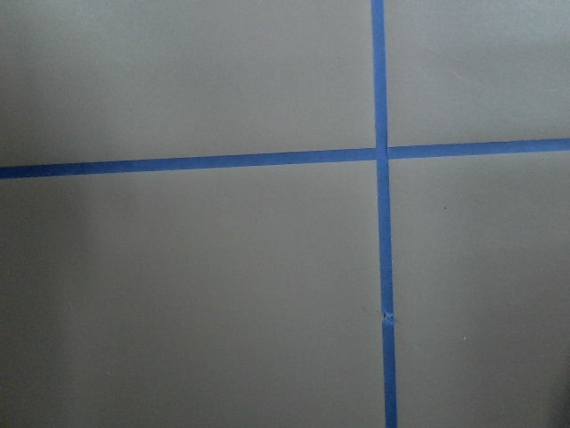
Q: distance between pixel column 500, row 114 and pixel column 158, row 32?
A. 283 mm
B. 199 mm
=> A
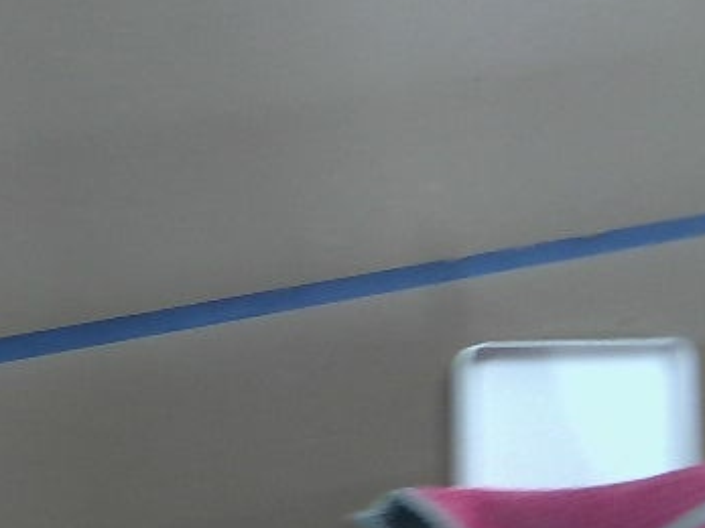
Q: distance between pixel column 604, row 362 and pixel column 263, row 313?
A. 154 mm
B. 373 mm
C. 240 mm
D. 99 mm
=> A
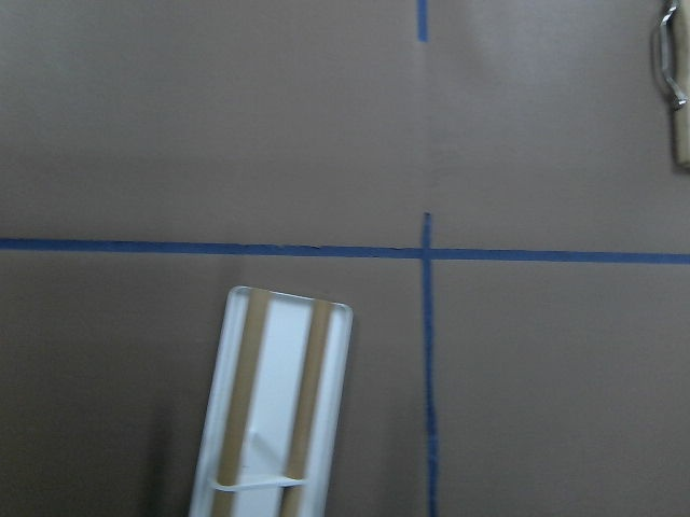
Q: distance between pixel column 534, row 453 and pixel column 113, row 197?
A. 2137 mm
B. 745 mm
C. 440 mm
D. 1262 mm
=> C
